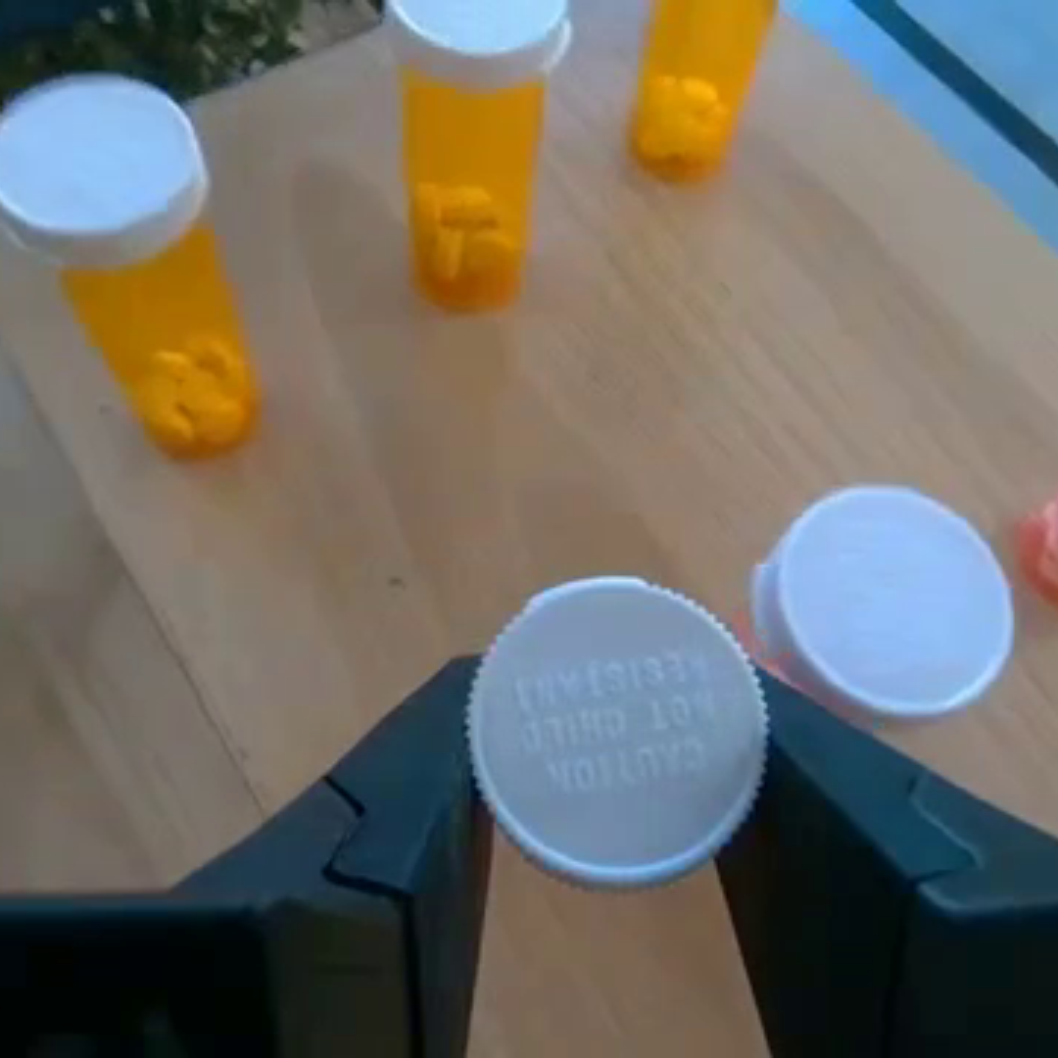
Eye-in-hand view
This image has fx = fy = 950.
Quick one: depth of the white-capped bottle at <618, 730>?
The distance between the lens and the white-capped bottle at <618, 730> is 0.08 m.
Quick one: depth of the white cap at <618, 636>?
The distance between the lens and the white cap at <618, 636> is 0.09 m.
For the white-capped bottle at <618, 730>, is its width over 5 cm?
no
